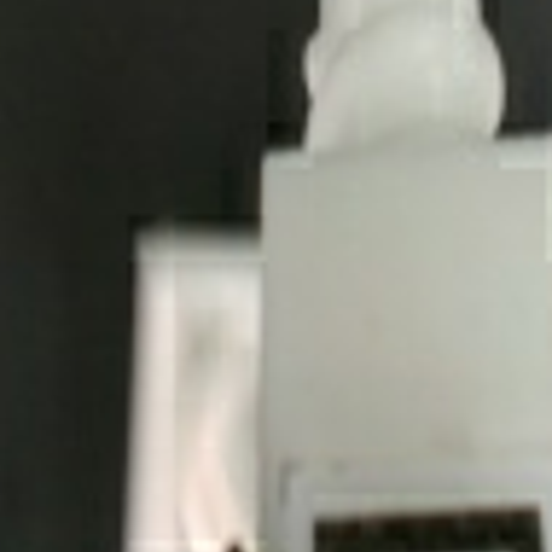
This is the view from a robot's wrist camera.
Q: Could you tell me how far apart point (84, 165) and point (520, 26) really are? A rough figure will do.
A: 4 inches.
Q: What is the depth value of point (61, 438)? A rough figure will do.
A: 8 inches.
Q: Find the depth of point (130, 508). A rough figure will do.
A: 8 inches.
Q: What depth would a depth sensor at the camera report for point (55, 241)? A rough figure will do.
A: 8 inches.
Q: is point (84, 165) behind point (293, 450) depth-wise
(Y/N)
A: Y.
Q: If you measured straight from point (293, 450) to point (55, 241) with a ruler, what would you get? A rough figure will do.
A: 6 inches.
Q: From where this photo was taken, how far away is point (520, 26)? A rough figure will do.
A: 8 inches.
